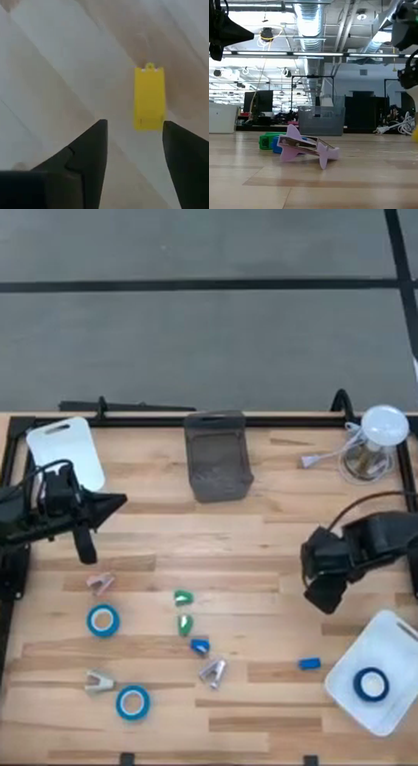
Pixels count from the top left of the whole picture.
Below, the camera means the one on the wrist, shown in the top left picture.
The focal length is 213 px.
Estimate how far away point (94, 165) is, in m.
0.073
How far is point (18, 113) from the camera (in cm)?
14.7
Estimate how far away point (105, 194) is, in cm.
15.7
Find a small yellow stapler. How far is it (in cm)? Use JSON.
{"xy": [149, 98], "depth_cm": 11.6}
